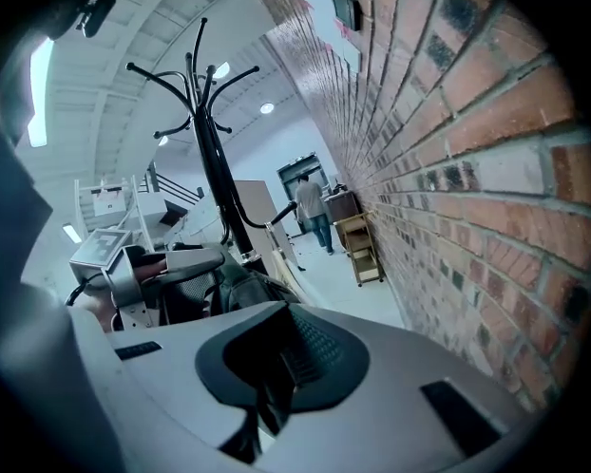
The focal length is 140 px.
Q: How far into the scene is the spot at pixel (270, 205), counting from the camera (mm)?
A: 2414 mm.
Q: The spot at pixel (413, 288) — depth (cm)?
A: 59.5 cm.
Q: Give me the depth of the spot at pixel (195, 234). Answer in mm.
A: 2244 mm.
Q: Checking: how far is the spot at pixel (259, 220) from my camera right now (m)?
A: 2.110 m.
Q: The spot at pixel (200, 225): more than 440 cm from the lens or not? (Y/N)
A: N.
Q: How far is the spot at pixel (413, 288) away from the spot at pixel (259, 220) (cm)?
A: 196.0 cm.
